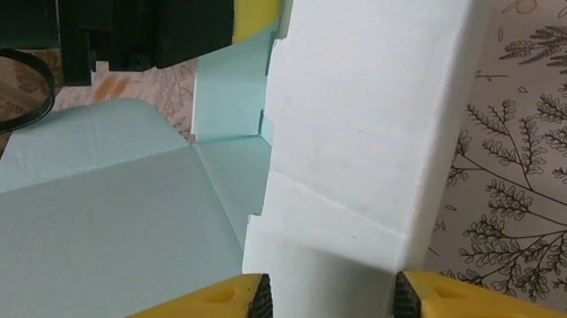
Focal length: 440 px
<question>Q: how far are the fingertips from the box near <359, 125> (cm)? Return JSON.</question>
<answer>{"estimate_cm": 3.6}</answer>
